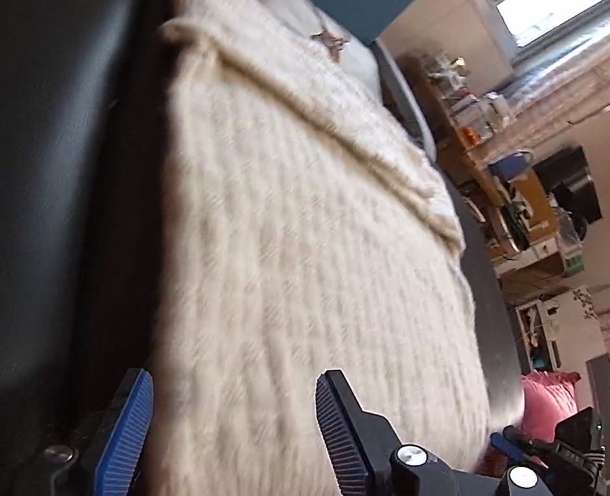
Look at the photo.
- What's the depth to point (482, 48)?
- ~1476 mm
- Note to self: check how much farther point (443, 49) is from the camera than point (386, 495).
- ~1386 mm
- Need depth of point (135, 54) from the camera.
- ~241 mm
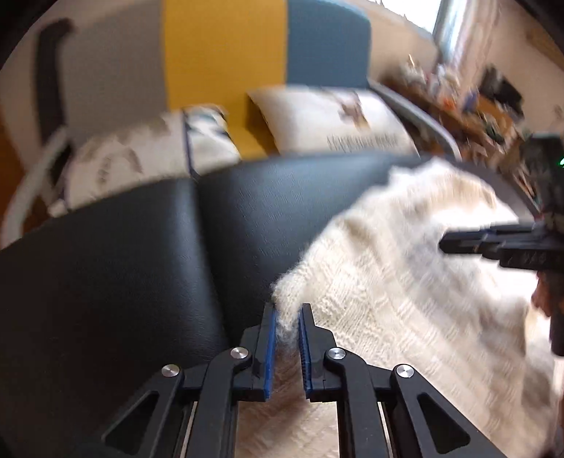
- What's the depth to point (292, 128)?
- ~561 mm
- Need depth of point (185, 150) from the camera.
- ~443 mm
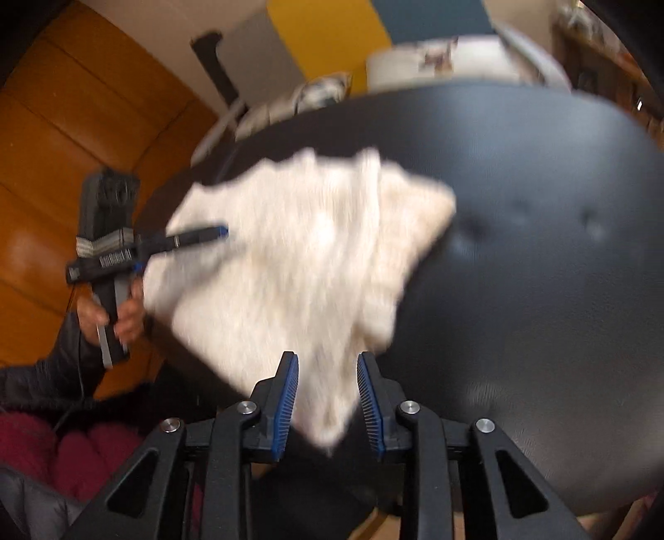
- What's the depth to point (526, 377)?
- ~129 mm
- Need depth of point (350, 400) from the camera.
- ~181 mm
